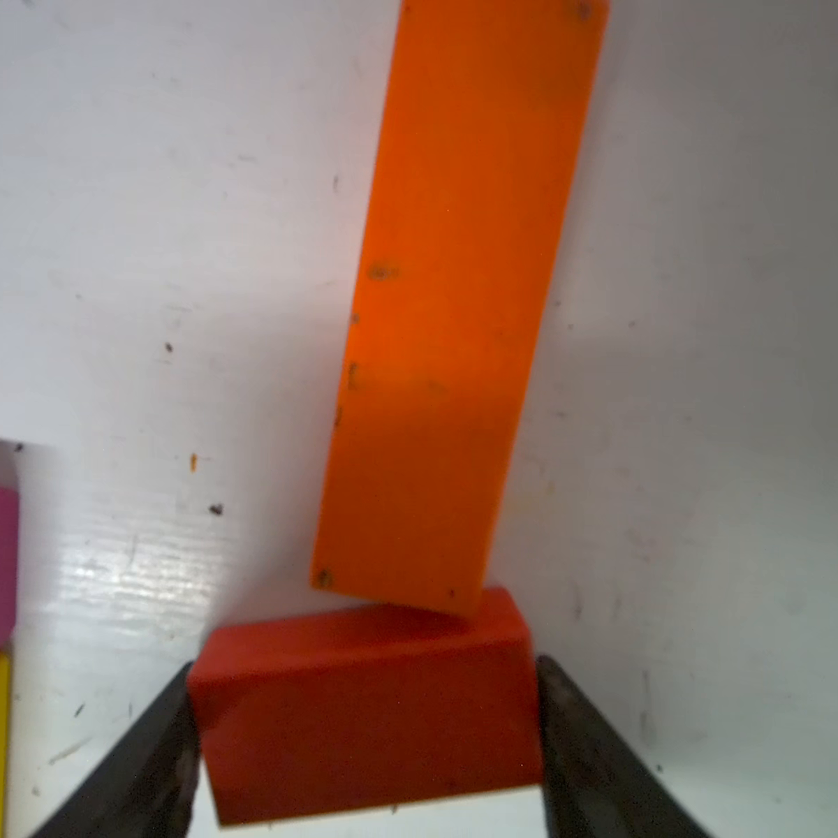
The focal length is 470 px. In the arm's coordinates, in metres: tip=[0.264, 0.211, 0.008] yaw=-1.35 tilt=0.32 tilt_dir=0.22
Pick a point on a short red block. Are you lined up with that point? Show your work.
Short red block: at (364, 711)
Where the gripper would land: (361, 684)
Offset right in the image ≈ 0.001 m
Offset up in the image ≈ 0.008 m, ignoring height (the point only appears below the landing spot because of the viewpoint)
Image right, in the arm's axes = (cos(yaw), sin(yaw)) = (cos(-1.35), sin(-1.35)) = (0.219, -0.976)
Image up, in the arm's axes = (-sin(yaw), cos(yaw)) = (0.976, 0.219)
Move = offset right × image right + offset up × image up = 0.001 × (0.219, -0.976) + 0.008 × (0.976, 0.219) = (0.008, 0.001) m
New position = tip + move = (0.264, 0.211) + (0.008, 0.001) = (0.272, 0.212) m
Distance to move = √(0.008² + 0.001²) = 0.008 m
Lined up (within 0.02 m)? 0.008 < 0.02, so yes
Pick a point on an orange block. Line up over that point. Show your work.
Orange block: at (459, 311)
Where the gripper would land: (361, 684)
Offset right in the image ≈ 0.014 m
Offset up in the image ≈ 0.068 m
Image right, in the arm's axes = (cos(yaw), sin(yaw)) = (cos(-1.35), sin(-1.35)) = (0.219, -0.976)
Image up, in the arm's axes = (-sin(yaw), cos(yaw)) = (0.976, 0.219)
Move = offset right × image right + offset up × image up = 0.014 × (0.219, -0.976) + 0.068 × (0.976, 0.219) = (0.069, 0.001) m
New position = tip + move = (0.264, 0.211) + (0.069, 0.001) = (0.333, 0.212) m
Distance to move = √(0.069² + 0.001²) = 0.069 m
Lined up before the move (within 0.02 m)? 0.069 ≥ 0.02, so no
